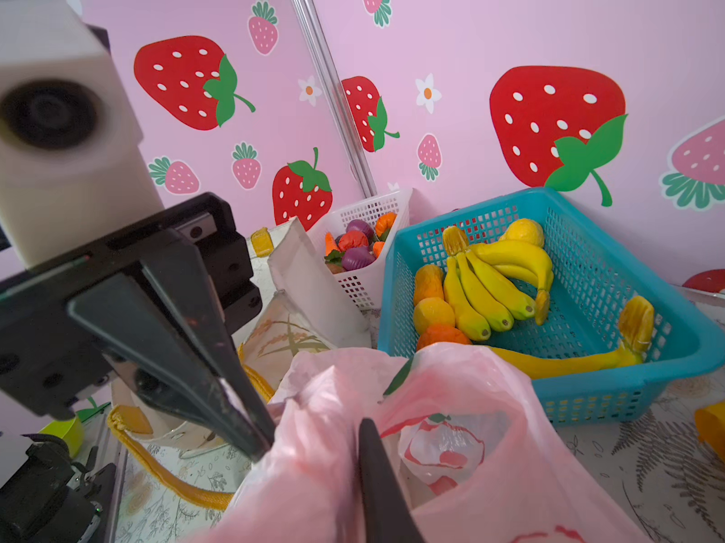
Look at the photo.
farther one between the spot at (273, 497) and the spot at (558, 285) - the spot at (558, 285)
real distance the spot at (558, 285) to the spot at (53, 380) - 517 millimeters
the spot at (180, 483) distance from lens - 329 millimeters
